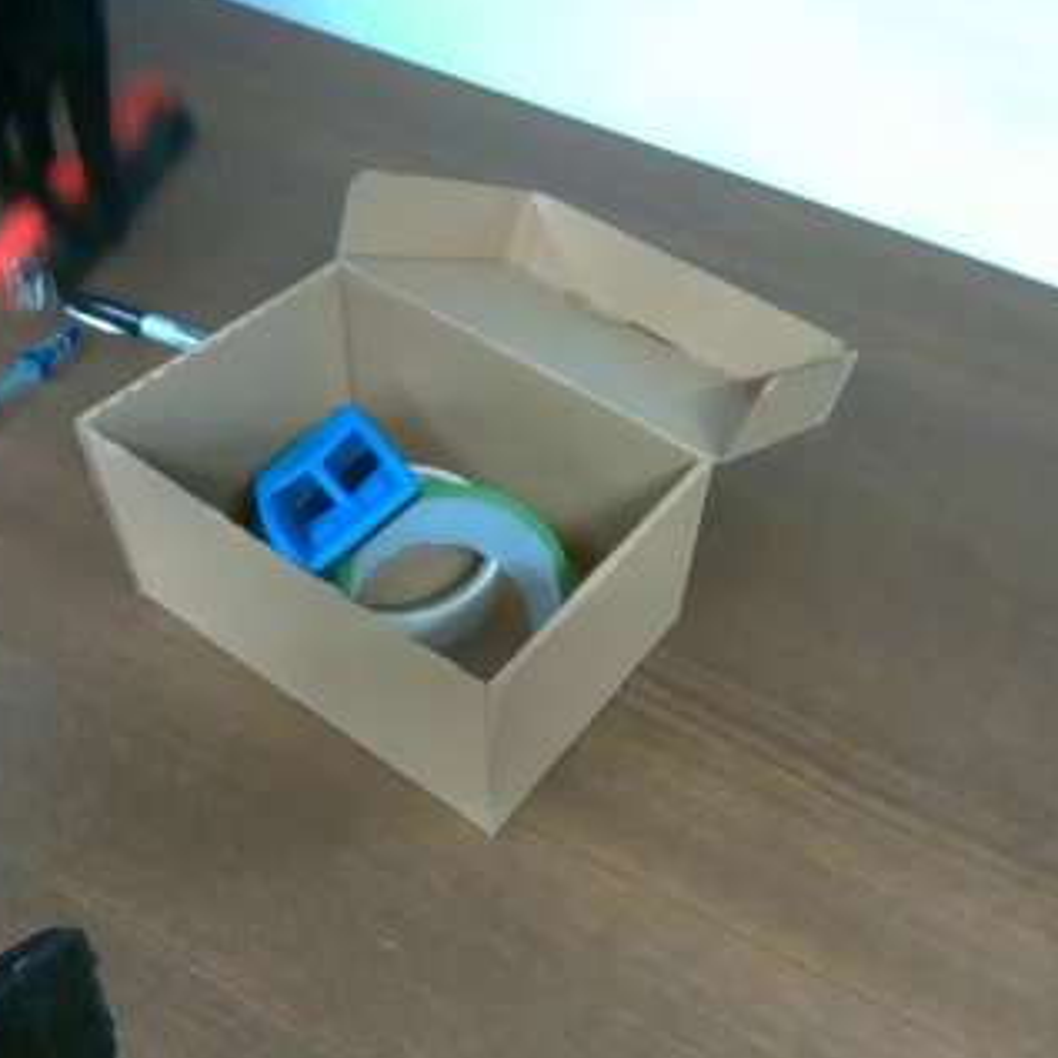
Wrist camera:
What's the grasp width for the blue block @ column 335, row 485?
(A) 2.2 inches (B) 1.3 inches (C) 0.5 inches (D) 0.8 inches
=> (A)
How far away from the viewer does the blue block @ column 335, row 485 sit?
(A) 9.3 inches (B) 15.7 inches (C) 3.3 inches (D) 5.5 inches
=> (B)
